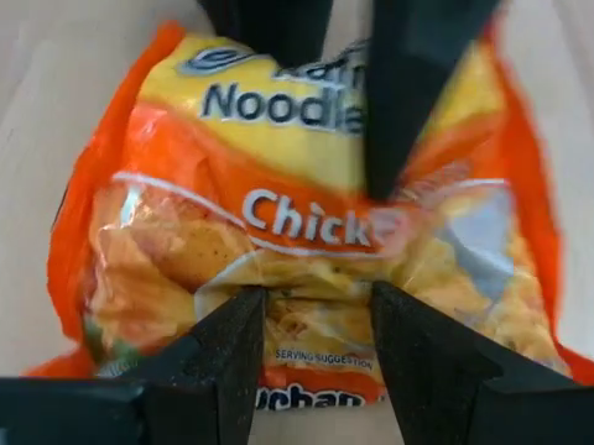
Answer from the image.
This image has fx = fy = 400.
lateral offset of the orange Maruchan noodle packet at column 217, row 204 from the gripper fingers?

left by 26 mm

